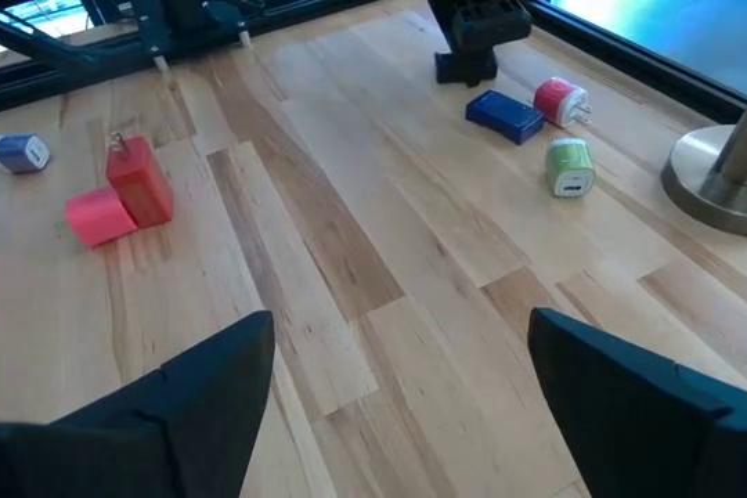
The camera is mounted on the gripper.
From the camera's viewpoint, should the red block at (136, 177) be moved right or left to close the sideways gap to the blue block at (493, 111)?
Right
Should I advise someone starting from the blue block at (493, 111) to search to the right in the image for the red block at (136, 177)?
No
